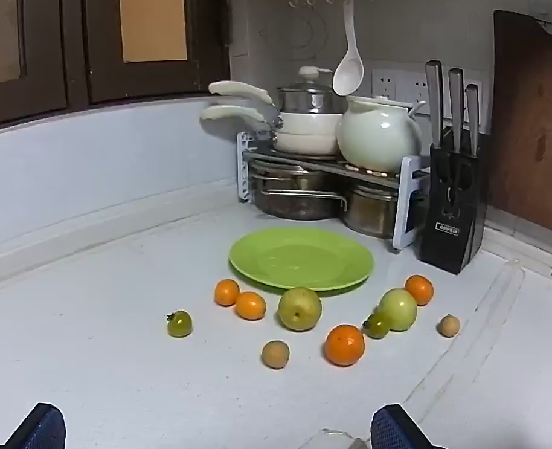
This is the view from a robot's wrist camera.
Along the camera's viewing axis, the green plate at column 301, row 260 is 584 mm out.
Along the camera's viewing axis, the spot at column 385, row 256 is 624 mm out.
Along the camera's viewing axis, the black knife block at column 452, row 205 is 560 mm out.
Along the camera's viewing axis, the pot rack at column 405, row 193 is 581 mm out.
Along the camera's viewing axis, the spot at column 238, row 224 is 736 mm out.
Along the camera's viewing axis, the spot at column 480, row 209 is 570 mm out.
